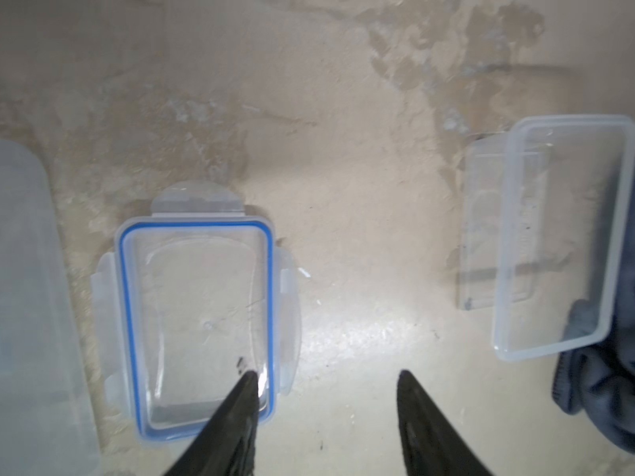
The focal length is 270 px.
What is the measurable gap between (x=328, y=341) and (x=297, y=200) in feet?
0.297

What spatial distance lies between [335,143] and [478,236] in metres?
0.116

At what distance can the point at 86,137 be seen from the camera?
13.6cm

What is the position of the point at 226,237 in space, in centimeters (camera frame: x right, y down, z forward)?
(-5.2, -0.1, 15.4)

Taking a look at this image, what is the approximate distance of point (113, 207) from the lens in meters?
0.143

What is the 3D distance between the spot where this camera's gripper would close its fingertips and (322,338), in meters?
0.084

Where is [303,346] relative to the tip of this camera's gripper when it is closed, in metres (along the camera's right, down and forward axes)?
(-0.014, 0.019, 0.081)

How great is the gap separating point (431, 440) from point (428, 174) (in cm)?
13.8

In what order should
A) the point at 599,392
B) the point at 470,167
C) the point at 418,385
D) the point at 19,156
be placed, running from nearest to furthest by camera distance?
1. the point at 418,385
2. the point at 19,156
3. the point at 470,167
4. the point at 599,392

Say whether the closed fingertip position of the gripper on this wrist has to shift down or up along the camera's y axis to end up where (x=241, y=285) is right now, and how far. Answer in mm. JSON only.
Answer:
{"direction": "up", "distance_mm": 22}

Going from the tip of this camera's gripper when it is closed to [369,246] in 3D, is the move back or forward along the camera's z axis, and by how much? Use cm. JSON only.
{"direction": "forward", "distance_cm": 7.4}

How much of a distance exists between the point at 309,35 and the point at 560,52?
0.536ft

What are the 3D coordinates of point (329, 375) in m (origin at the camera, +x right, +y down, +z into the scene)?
(0.008, 0.089, 0.186)

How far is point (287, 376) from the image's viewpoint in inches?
7.10

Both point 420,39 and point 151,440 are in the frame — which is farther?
point 151,440

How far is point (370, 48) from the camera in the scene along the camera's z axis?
14.7 cm

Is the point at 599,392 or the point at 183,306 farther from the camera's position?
the point at 599,392

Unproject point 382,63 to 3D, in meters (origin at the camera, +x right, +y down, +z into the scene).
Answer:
(0.037, -0.094, 0.149)

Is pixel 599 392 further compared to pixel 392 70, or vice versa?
pixel 599 392

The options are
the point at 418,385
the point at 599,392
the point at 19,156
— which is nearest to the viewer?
the point at 418,385

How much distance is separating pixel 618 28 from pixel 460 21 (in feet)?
0.378

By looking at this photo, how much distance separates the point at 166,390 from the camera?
0.168 meters

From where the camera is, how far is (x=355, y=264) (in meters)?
0.171

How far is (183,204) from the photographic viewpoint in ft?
0.485

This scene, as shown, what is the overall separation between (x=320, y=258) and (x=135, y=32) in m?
0.142

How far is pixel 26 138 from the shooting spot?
0.434 feet

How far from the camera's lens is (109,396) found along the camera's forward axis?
163 millimetres
